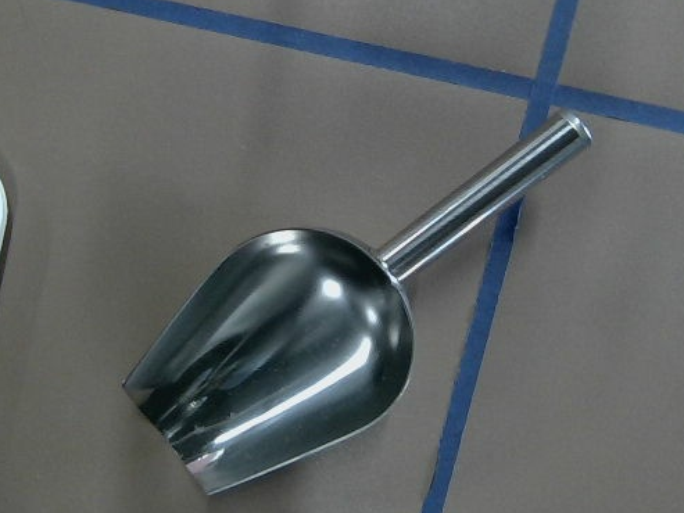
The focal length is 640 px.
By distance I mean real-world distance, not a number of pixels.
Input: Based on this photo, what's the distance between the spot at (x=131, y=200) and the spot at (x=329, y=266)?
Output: 11.1 cm.
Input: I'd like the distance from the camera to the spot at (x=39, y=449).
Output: 32.3 cm.
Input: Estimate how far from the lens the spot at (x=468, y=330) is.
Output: 31.3 cm.
